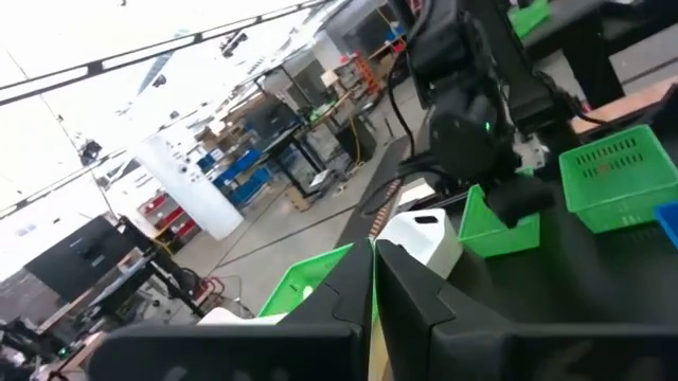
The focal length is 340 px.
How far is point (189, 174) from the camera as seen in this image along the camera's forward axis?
14.965 feet

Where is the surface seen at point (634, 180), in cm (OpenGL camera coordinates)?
(41.0, 1.9, -47.7)

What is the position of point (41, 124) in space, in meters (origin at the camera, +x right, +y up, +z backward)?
(-3.218, 0.749, -3.636)

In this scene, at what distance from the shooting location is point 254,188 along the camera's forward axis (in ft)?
16.620

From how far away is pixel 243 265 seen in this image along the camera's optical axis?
154.37 inches

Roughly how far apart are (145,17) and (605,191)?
4326 millimetres

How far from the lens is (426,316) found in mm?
61

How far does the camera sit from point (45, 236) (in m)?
3.829

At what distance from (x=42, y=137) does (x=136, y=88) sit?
110.5 cm

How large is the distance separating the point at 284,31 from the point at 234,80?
3.229 ft

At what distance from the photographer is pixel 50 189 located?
385.4 centimetres

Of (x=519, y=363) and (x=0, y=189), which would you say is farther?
(x=0, y=189)

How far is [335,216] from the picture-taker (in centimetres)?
332.2

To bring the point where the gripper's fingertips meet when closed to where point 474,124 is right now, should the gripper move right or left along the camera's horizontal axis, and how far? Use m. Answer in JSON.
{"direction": "right", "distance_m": 0.113}

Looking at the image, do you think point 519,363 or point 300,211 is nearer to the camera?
point 519,363

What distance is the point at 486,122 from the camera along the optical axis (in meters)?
0.320

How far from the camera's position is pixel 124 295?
8.852 ft

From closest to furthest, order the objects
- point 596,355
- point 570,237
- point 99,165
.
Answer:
point 596,355
point 570,237
point 99,165

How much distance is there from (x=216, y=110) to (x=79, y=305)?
2.879 metres

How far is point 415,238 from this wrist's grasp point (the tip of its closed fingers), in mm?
590

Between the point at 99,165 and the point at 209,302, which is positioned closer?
the point at 209,302

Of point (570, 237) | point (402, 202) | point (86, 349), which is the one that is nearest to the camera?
point (570, 237)

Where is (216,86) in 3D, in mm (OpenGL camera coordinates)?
(-1696, 1460, -4621)

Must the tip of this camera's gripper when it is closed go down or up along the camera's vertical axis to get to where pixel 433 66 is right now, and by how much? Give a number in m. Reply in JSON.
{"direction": "up", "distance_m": 0.159}

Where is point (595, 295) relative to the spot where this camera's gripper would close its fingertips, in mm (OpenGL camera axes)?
(281, -97, -279)

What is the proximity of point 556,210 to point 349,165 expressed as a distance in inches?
151.97

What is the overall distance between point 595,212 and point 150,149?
15.795ft
